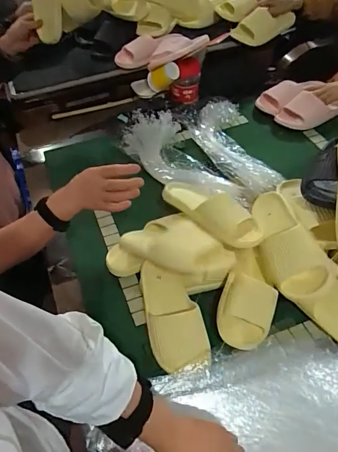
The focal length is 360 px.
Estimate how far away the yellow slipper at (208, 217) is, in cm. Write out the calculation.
Edge pixels: (170, 182), (256, 246)
Physical size parallel to the image plane ≈ 22.9 cm
Size in pixels = √((256 − 170)² + (246 − 182)²) = 107 px
Distance from the camera = focal length × physical size ÷ size in pixels = 360 × 22.9 ÷ 107 = 77.0 cm
